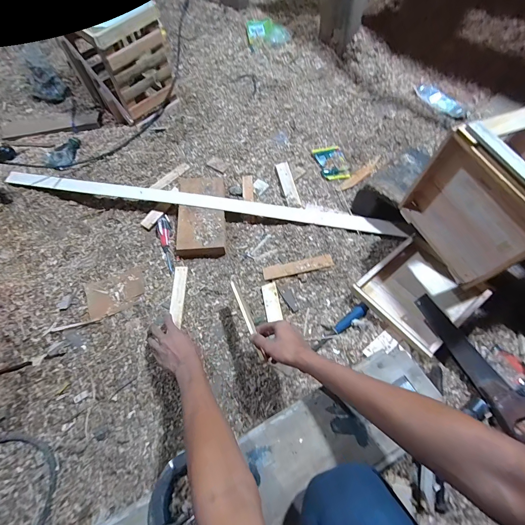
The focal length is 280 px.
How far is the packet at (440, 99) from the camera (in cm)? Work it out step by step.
Endpoints: (415, 86), (464, 118)
True span ≈ 19.4 cm
Apparent span = √((464 − 415)² + (118 − 86)²) = 59 px
Distance = focal length × true span / apparent span = 280 × 19.4 / 59 = 92.1 cm
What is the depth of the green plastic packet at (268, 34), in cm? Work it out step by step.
Endpoints: (246, 34), (290, 33)
True span ≈ 16.6 cm
Apparent span = √((290 − 246)² + (34 − 33)²) = 44 px
Distance = focal length × true span / apparent span = 280 × 16.6 / 44 = 105.6 cm
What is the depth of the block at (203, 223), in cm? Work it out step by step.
Endpoints: (201, 177), (201, 258)
True span ≈ 21.5 cm
Apparent span = 258 − 177 = 81 px
Distance = focal length × true span / apparent span = 280 × 21.5 / 81 = 74.3 cm
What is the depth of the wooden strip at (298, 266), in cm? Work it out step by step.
Endpoints: (263, 275), (332, 259)
True span ≈ 17.6 cm
Apparent span = √((332 − 263)² + (275 − 259)²) = 71 px
Distance = focal length × true span / apparent span = 280 × 17.6 / 71 = 69.4 cm
